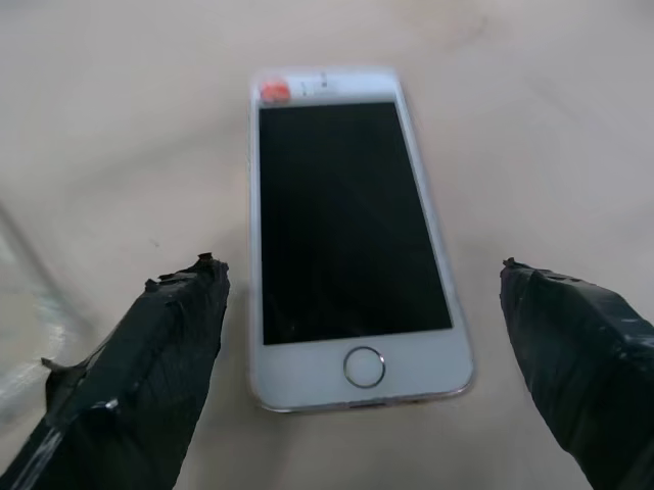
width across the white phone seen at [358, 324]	5.5 centimeters
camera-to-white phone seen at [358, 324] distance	10.4 centimeters
